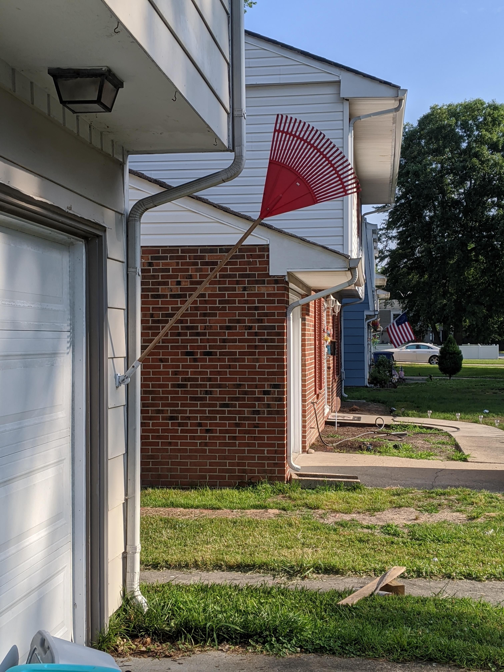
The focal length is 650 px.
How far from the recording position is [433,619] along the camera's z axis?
13.3 ft

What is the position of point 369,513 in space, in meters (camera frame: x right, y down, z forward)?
(1.22, 1.84, 6.78)

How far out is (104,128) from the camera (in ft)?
12.2

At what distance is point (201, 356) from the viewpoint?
26.2 ft

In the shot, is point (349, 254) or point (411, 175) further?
point (411, 175)

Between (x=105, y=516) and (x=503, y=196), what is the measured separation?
115ft

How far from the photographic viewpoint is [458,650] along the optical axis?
11.8ft

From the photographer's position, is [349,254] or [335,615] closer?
[335,615]

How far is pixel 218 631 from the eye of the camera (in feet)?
12.6

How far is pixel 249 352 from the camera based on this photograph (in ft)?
25.9

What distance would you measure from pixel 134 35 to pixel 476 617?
3.81 metres

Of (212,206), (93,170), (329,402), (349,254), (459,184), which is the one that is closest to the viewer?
(93,170)

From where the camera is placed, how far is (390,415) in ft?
48.0

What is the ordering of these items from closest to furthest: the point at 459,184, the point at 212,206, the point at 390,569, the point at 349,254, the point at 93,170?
the point at 93,170, the point at 390,569, the point at 212,206, the point at 349,254, the point at 459,184

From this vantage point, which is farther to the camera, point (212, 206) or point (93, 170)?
point (212, 206)

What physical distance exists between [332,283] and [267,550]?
4.89 metres

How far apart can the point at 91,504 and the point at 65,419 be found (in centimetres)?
52

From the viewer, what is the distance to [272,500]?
23.9 feet

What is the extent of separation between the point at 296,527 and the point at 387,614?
213 centimetres

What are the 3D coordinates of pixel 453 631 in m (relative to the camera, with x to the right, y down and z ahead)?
(1.19, 1.74, 3.87)

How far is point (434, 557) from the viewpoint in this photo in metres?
5.38

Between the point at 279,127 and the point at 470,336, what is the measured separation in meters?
36.3

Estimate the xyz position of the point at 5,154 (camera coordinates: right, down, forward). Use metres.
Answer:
(-1.04, -0.76, 2.75)
